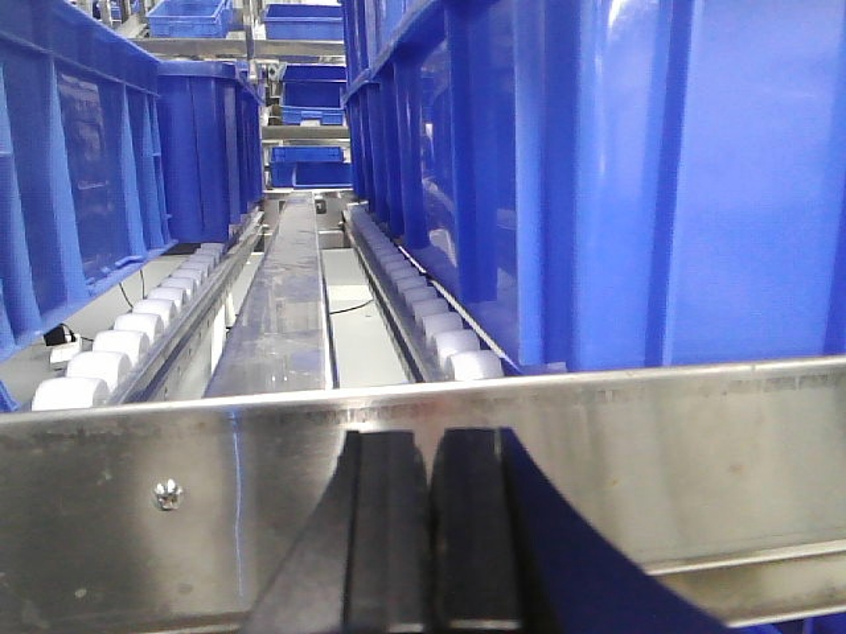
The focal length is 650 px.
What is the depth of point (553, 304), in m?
0.24
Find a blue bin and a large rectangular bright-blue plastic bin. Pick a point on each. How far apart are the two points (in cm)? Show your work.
Blue bin: pixel (201, 91), depth: about 61.2 cm
Large rectangular bright-blue plastic bin: pixel (83, 217), depth: about 37.8 cm
Gap across the image: about 14.5 cm
Depth gap = 61.2 - 37.8 = 23.4 cm
Total distance = sqrt(gap across the image^2 + depth gap^2) = sqrt(14.5^2 + 23.4^2) = 27.5 cm
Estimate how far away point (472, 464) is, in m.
0.10
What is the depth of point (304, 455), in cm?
20.3
